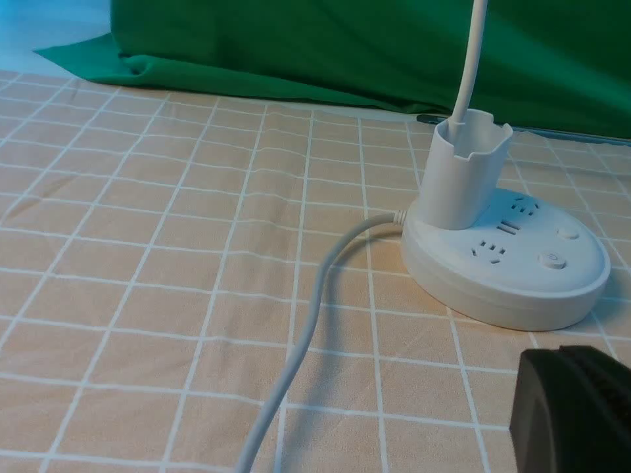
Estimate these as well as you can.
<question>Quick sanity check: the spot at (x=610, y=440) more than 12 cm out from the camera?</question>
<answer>no</answer>
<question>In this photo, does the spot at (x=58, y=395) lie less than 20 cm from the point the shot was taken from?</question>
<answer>no</answer>
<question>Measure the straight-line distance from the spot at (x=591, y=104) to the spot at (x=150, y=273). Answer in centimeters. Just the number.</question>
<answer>48.0</answer>
